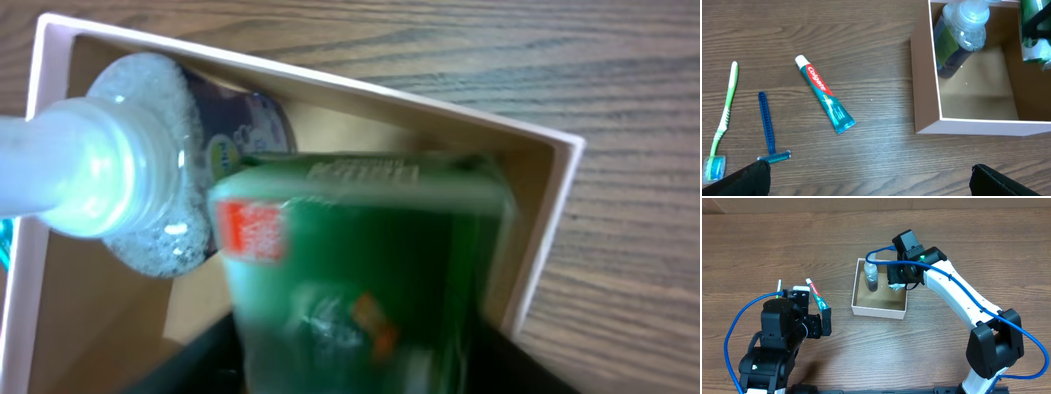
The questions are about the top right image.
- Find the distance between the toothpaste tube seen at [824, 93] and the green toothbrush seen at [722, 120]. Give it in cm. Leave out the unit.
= 15.8
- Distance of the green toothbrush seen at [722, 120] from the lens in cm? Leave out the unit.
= 30.5
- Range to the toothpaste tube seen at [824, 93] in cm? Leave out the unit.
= 32.1
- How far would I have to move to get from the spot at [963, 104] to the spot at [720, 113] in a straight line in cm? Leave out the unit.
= 39.6
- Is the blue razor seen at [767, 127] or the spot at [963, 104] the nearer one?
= blue razor seen at [767, 127]
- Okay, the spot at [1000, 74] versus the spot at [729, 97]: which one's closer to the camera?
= spot at [729, 97]
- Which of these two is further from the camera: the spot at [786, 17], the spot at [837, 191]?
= spot at [786, 17]
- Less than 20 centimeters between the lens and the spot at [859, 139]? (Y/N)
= N
